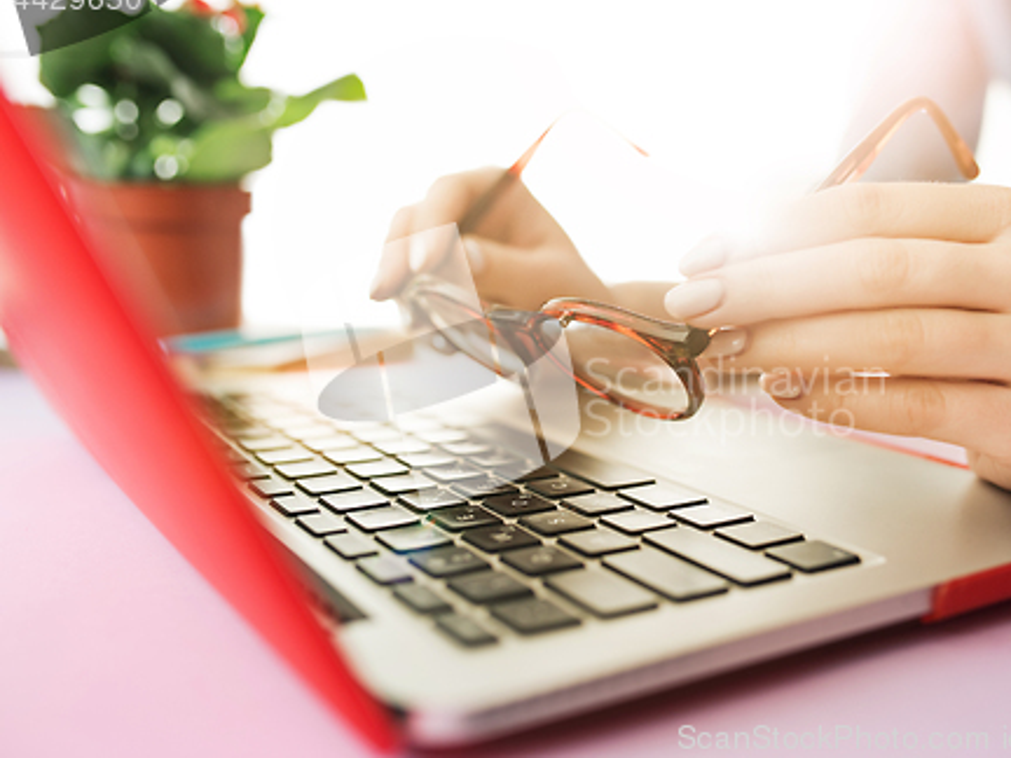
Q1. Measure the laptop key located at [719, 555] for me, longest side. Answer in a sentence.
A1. From one end to the other, the laptop key located at [719, 555] is roughly 40 mm.

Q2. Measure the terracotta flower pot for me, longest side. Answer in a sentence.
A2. From one end to the other, the terracotta flower pot is roughly 149 mm.

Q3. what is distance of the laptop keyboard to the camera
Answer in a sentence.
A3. From the viewpoint of this photo, the laptop keyboard is 305 mm away.

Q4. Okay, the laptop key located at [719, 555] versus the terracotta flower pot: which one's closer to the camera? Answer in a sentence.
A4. Between the laptop key located at [719, 555] and the terracotta flower pot, the lens is nearest to the laptop key.

